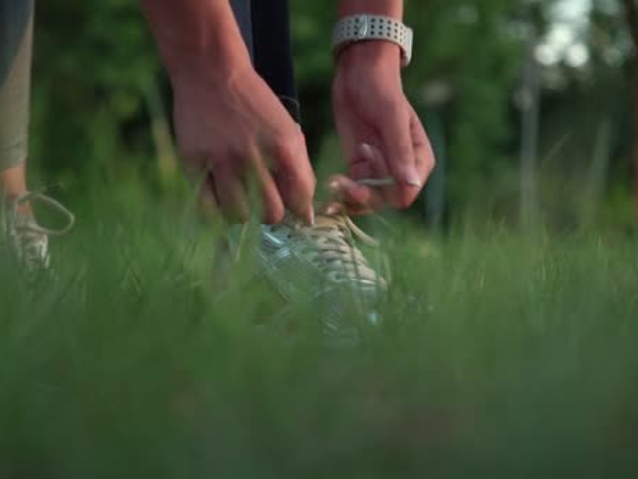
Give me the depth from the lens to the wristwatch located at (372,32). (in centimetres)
120.5 centimetres
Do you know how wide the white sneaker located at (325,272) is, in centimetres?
8.5 centimetres
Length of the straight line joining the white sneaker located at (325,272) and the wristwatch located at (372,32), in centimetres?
21.4 centimetres
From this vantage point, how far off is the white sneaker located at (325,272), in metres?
1.201 metres
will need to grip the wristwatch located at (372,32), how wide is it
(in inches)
0.8 inches
